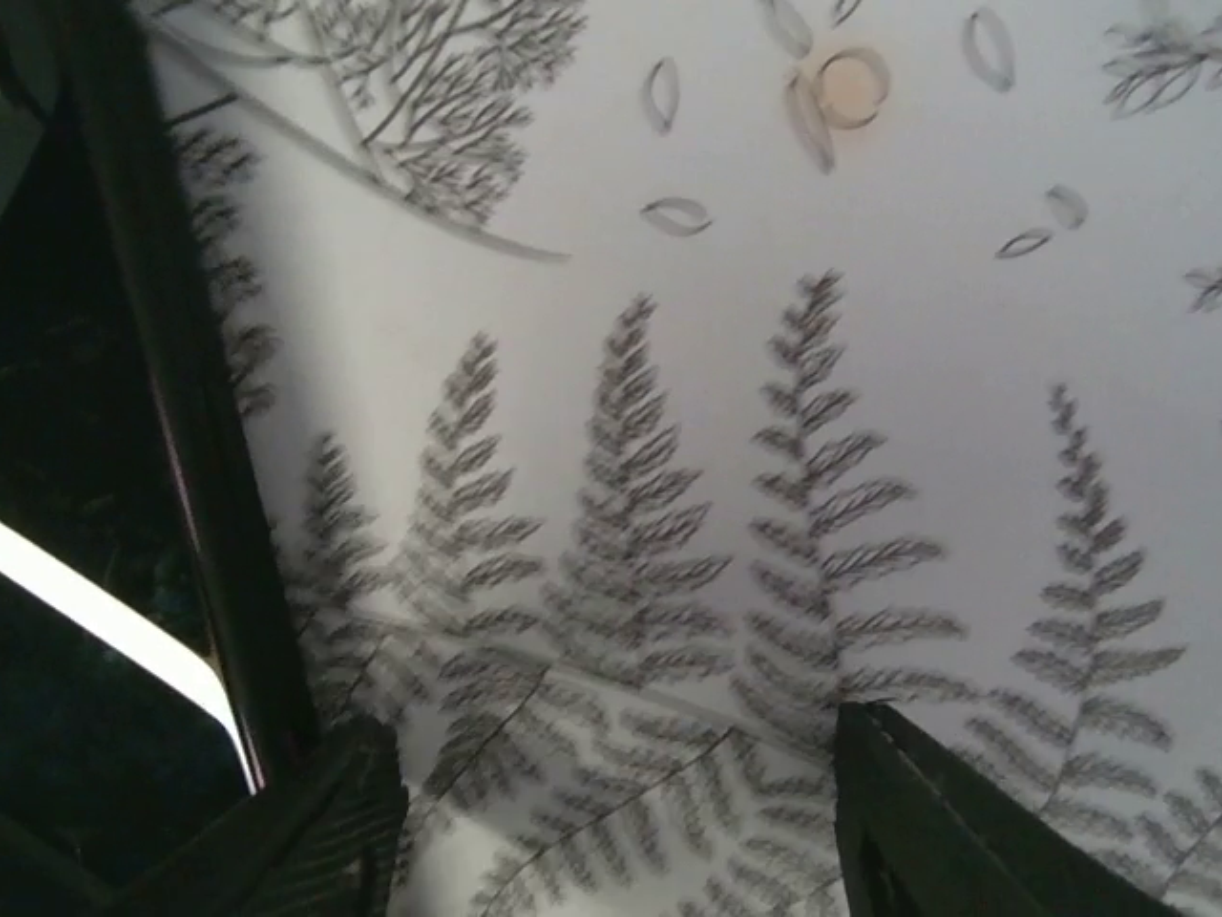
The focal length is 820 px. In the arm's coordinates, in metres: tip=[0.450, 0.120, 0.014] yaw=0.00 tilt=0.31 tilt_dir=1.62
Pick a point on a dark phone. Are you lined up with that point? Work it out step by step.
Dark phone: at (44, 574)
Going straight down, the gripper lands at: (625, 746)
Gap right in the picture: about -0.067 m
Gap up in the picture: about 0.023 m
Picture right, in the arm's axes = (cos(yaw), sin(yaw)) = (cos(0.00), sin(0.00)) = (1.000, 0.000)
Picture up, in the arm's axes = (-sin(yaw), cos(yaw)) = (0.000, 1.000)
Move = gap right * picture right + gap up * picture up = -0.067 * (1.000, 0.000) + 0.023 * (0.000, 1.000) = (-0.067, 0.023) m
Goal = tip + move = (0.450, 0.120) + (-0.067, 0.023) = (0.383, 0.143) m
Length of the move = sqrt((-0.067)^2 + 0.023^2) = 0.071 m
Lined up (within 0.02 m)? 0.071 >= 0.02, so no
